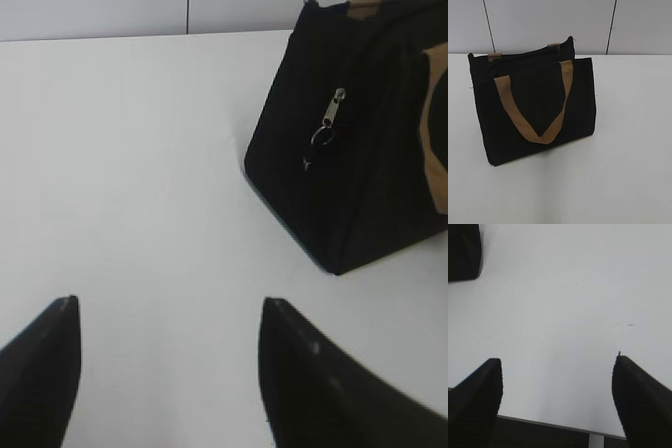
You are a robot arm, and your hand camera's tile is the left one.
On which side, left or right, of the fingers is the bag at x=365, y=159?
Right, judging by the image.
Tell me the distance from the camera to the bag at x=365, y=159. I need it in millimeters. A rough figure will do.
345 millimeters, roughly.
